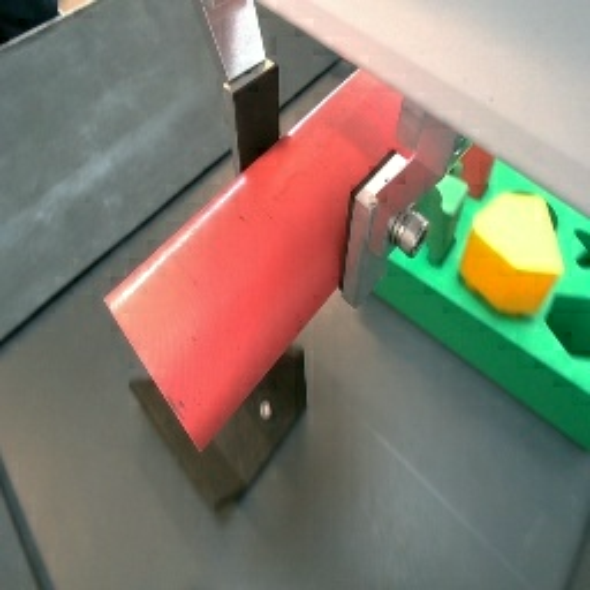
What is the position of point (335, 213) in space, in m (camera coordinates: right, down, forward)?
(0.018, -0.023, 0.138)

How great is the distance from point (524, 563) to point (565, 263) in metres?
0.197

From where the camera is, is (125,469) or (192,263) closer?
(192,263)

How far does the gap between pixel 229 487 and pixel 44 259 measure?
1.010 ft

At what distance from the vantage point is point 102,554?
0.955 ft

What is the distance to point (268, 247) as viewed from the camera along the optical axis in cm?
12.5

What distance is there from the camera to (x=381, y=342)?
0.361 metres

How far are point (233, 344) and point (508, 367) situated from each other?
0.285m

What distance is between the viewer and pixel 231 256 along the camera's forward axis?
12.2cm

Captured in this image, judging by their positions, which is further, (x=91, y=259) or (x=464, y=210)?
(x=91, y=259)

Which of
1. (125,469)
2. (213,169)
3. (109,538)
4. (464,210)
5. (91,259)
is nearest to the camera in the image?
(109,538)

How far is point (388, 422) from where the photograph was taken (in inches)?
12.67

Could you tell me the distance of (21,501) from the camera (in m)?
0.317

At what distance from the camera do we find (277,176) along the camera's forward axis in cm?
13.6

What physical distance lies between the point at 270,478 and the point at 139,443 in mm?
127

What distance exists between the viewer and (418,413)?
323 millimetres

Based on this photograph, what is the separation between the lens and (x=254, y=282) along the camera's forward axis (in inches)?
4.81

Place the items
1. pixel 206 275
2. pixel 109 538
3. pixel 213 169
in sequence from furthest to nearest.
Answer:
pixel 213 169 → pixel 109 538 → pixel 206 275

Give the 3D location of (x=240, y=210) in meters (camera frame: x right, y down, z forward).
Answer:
(-0.017, -0.023, 0.130)

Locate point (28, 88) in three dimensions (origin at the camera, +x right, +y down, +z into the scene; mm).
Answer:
(-309, -184, 424)

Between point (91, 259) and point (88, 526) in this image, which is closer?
point (88, 526)

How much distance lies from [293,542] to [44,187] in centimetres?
40.5

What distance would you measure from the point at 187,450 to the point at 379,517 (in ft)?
0.523
